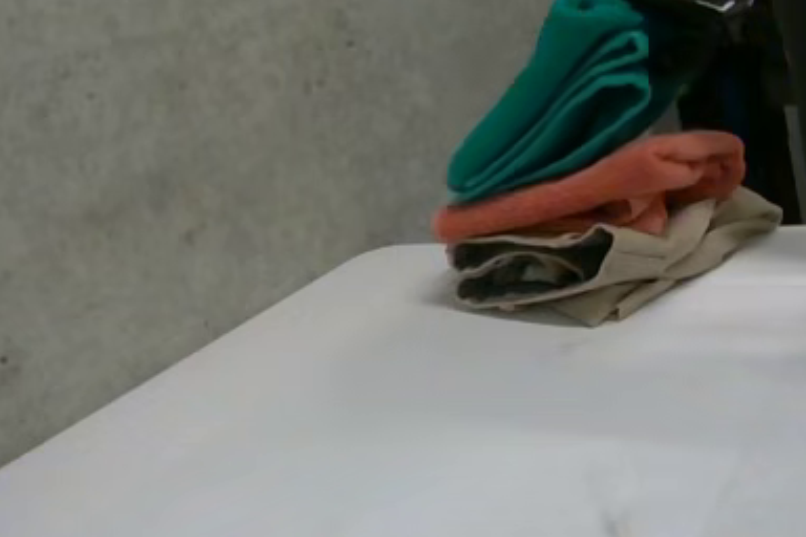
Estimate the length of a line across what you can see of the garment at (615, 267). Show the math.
True size ≈ 23.8 cm
Opposite edges: (459, 297), (743, 243)
Apparent size = √((743 - 459)² + (297 - 243)²) = 289 px
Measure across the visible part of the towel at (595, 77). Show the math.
True size ≈ 15.7 cm
Opposite edges: (525, 186), (637, 14)
Apparent size = √((637 - 525)² + (186 - 14)²) = 205 px
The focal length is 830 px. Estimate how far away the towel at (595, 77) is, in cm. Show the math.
Distance = focal length × true size / apparent size = 830 × 15.7 / 205 = 63.6 cm
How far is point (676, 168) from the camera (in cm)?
59.3
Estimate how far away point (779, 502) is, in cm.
37.8
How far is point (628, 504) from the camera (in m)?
0.405
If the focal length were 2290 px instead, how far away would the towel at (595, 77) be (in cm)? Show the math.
Distance = focal length × true size / apparent size = 2290 × 15.7 / 205 = 175.4 cm
